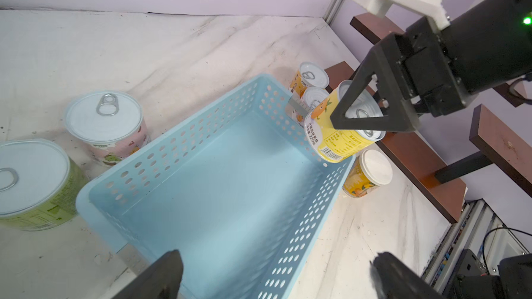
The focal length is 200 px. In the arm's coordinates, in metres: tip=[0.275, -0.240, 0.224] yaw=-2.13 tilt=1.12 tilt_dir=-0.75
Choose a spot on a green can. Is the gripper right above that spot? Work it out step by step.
Green can: pixel (42, 179)
Where the gripper would land: (222, 288)
Offset right in the picture ≈ -0.191 m
Offset up in the picture ≈ 0.077 m
Picture right, in the arm's axes = (cos(yaw), sin(yaw)) = (cos(-2.13), sin(-2.13)) = (-0.531, -0.848)
Picture up, in the arm's axes = (-sin(yaw), cos(yaw)) = (0.848, -0.531)
Move = offset right × picture right + offset up × picture up = -0.191 × (-0.531, -0.848) + 0.077 × (0.848, -0.531) = (0.167, 0.121) m
New position = tip + move = (0.275, -0.240) + (0.167, 0.121) = (0.442, -0.119) m
Distance to move = √(0.167² + 0.121²) = 0.206 m
Lined up (within 0.02 m)? 0.206 ≥ 0.02, so no
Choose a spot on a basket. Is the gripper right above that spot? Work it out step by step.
Basket: pixel (226, 192)
Where the gripper would land: (222, 288)
Offset right in the picture ≈ -0.012 m
Offset up in the picture ≈ 0.115 m
Picture right, in the arm's axes = (cos(yaw), sin(yaw)) = (cos(-2.13), sin(-2.13)) = (-0.531, -0.848)
Picture up, in the arm's axes = (-sin(yaw), cos(yaw)) = (0.848, -0.531)
Move = offset right × picture right + offset up × picture up = -0.012 × (-0.531, -0.848) + 0.115 × (0.848, -0.531) = (0.104, -0.051) m
New position = tip + move = (0.275, -0.240) + (0.104, -0.051) = (0.379, -0.291) m
Distance to move = √(0.104² + (-0.051)²) = 0.116 m
Lined up (within 0.02 m)? 0.116 ≥ 0.02, so no
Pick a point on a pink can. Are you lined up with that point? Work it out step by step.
Pink can: pixel (104, 116)
Where the gripper would land: (222, 288)
Offset right in the picture ≈ -0.173 m
Offset up in the picture ≈ 0.158 m
Picture right, in the arm's axes = (cos(yaw), sin(yaw)) = (cos(-2.13), sin(-2.13)) = (-0.531, -0.848)
Picture up, in the arm's axes = (-sin(yaw), cos(yaw)) = (0.848, -0.531)
Move = offset right × picture right + offset up × picture up = -0.173 × (-0.531, -0.848) + 0.158 × (0.848, -0.531) = (0.226, 0.063) m
New position = tip + move = (0.275, -0.240) + (0.226, 0.063) = (0.501, -0.177) m
Distance to move = √(0.226² + 0.063²) = 0.235 m
Lined up (within 0.02 m)? 0.235 ≥ 0.02, so no
